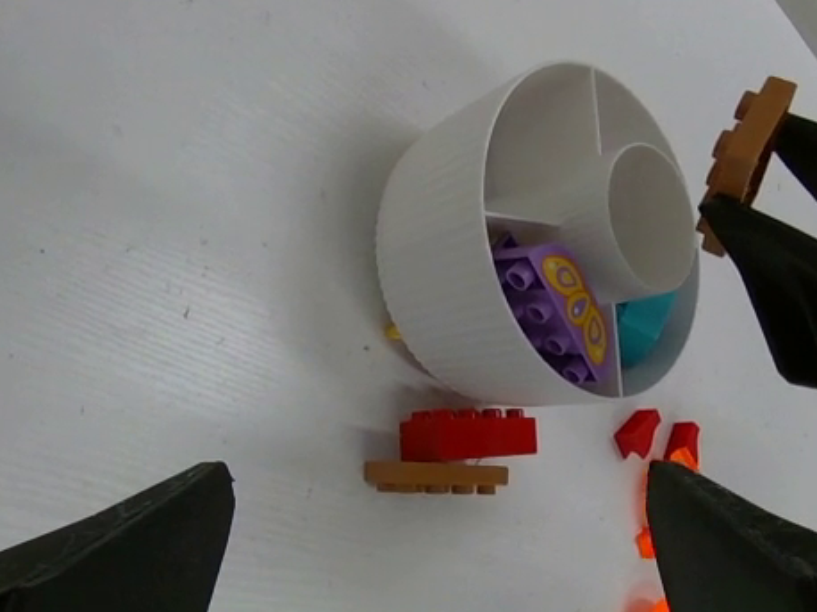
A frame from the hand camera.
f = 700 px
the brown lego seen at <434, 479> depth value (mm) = 317
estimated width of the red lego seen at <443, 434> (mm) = 25
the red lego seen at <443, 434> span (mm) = 70
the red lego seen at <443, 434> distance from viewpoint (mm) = 318
